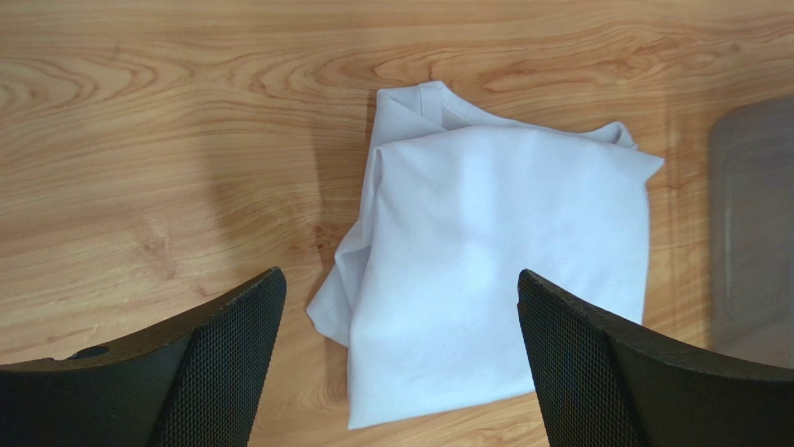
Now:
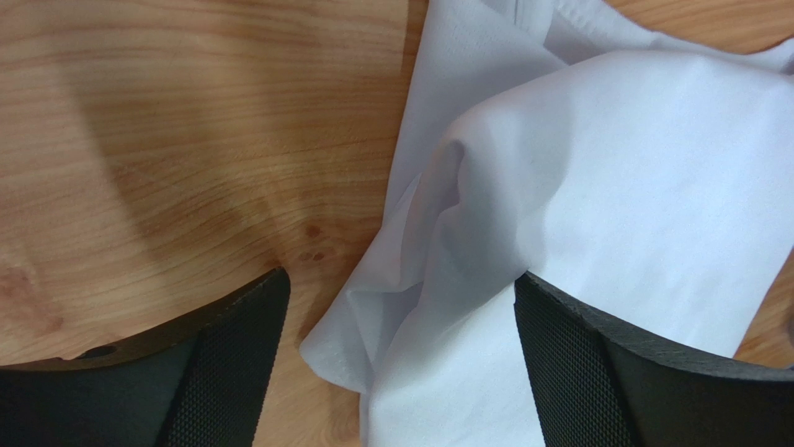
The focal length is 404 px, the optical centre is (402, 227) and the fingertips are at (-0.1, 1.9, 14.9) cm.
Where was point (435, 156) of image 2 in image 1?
[375, 175]
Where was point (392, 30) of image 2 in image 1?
[359, 120]
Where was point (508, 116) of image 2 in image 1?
[411, 151]
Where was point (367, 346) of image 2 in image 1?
[348, 295]
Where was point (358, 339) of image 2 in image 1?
[343, 293]
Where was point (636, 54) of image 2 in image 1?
[492, 127]
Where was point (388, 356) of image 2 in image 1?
[359, 296]
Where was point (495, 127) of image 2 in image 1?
[405, 156]
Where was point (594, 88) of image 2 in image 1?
[466, 143]
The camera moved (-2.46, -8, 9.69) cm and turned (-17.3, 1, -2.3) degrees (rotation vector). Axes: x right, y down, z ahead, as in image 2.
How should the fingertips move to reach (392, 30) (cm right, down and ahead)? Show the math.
Match in image 1: (359, 120)
Lens distortion: small
With the camera's turn undone = (359, 120) rotated by (17.3, -1, 2.3) degrees = (353, -29)
Shift in y = -29 - 30 = -59 px
Pixels from centre = -29 - 227 = -256 px
Depth = (focal length * move down - pixels from centre * move ahead) / shift = (404 * (-8) - (-256) * 9.69) / (-59) = (-3232 - (-2480.64)) / (-59) = -751.36 / (-59) = 12.7 cm
Right of the camera = (x - centre x) * depth / focal length = (392 - 402) * 12.7 / 404 = -0.3 cm
Down from the camera = (y - centre y) * depth / focal length = (30 - 227) * 12.7 / 404 = -6.2 cm
Offset = (right, down, depth) - fingertips = (-0.3, -6.2, 12.7) - (-0.1, 1.9, 14.9) = (-0.2, -8.1, -2.2) cm
If I closed now, would that point be between the fingertips? no
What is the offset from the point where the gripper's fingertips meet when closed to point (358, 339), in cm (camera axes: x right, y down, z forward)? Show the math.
Match in image 1: (343, 293)
Lens distortion: small
With the camera's turn undone = (343, 293) rotated by (17.3, -1, 2.3) degrees = (336, 168)
Shift in y = 168 - 339 = -171 px
Pixels from centre = 168 - 227 = -59 px
Depth = (focal length * move down - pixels from centre * move ahead) / shift = (404 * (-8) - (-59) * 9.69) / (-171) = (-3232 - (-571.71)) / (-171) = -2660.29 / (-171) = 15.6 cm
Right of the camera = (x - centre x) * depth / focal length = (358 - 402) * 15.6 / 404 = -1.7 cm
Down from the camera = (y - centre y) * depth / focal length = (339 - 227) * 15.6 / 404 = 4.3 cm
Offset = (right, down, depth) - fingertips = (-1.7, 4.3, 15.6) - (-0.1, 1.9, 14.9) = (-1.6, 2.4, 0.7) cm
If I closed now, would that point be between the fingertips? no
